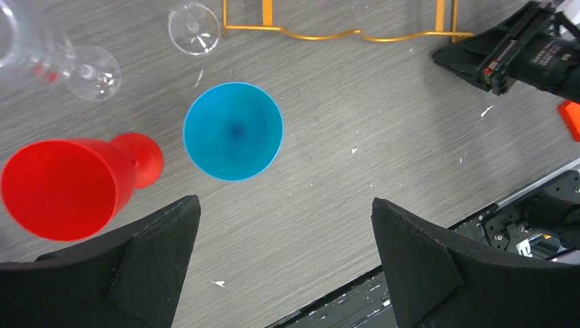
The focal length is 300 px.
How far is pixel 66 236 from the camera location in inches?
9.40

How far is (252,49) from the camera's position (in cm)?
39.9

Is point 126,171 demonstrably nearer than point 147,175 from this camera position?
Yes

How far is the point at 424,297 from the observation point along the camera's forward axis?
9.2 cm

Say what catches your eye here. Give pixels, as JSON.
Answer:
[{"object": "blue bowl", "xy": [232, 131]}]

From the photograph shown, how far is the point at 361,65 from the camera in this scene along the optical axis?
42.9cm

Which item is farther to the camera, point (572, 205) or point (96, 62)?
point (572, 205)

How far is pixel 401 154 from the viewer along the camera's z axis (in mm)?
458

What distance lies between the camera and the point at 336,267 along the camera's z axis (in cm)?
46.3

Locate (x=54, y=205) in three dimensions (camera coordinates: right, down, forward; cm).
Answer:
(-21.0, 3.6, 26.0)

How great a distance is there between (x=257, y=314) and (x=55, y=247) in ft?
0.967

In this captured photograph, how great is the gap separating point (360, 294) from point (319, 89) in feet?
1.084

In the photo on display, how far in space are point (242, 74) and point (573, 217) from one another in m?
0.516

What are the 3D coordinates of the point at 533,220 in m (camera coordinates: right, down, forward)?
(0.403, 0.092, 0.484)

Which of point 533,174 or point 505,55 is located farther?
point 533,174

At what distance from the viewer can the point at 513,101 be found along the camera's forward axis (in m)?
0.482

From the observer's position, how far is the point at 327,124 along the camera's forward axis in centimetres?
43.1

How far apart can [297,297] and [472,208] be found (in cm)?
32.6
